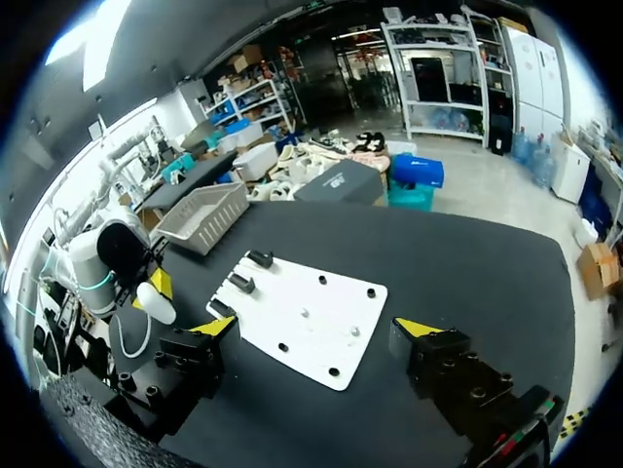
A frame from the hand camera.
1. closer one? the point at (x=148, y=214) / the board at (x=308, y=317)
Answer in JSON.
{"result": "board at (x=308, y=317)"}
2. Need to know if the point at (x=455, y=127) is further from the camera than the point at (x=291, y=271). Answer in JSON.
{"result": true}
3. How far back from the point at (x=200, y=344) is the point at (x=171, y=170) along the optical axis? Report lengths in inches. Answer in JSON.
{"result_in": 62.1}
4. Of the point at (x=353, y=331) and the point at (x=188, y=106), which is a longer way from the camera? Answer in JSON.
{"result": "point at (x=188, y=106)"}
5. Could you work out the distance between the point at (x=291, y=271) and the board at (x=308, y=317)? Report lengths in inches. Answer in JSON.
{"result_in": 3.8}
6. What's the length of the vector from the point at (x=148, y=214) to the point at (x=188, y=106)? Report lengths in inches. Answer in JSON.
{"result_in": 116.6}
